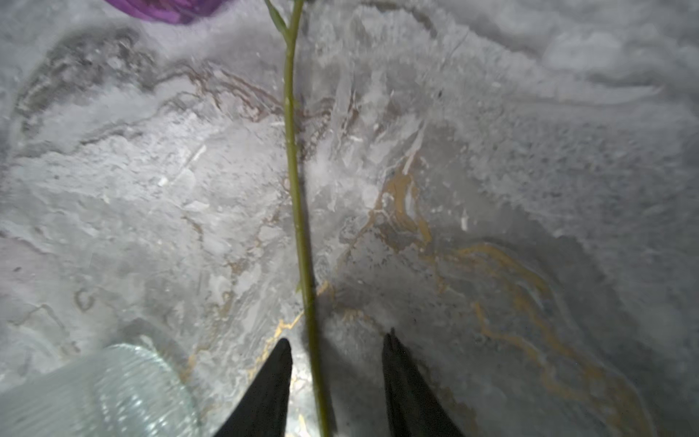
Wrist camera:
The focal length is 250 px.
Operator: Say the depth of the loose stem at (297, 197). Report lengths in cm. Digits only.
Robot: 11.1
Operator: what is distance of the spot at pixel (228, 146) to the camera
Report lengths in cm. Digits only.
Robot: 12.5
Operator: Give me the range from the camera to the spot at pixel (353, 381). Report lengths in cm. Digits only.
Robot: 10.0
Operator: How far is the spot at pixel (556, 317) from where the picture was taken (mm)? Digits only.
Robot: 86
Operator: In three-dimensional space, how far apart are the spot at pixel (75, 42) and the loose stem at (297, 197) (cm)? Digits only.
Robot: 18.7
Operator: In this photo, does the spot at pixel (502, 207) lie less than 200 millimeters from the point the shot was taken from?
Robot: yes
